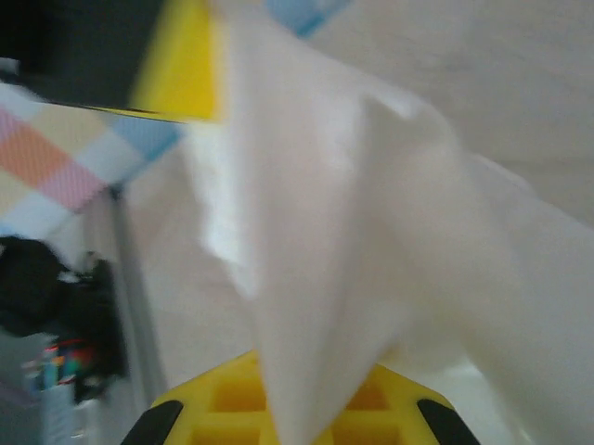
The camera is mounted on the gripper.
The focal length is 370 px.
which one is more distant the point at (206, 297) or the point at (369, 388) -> The point at (206, 297) lies farther out.
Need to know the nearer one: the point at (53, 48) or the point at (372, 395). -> The point at (372, 395) is in front.
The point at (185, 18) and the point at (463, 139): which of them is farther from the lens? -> The point at (463, 139) is farther.
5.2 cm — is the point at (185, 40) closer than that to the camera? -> no
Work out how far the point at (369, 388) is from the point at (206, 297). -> About 35.1 cm apart.
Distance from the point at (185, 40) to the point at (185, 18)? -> My estimate is 0.5 cm.
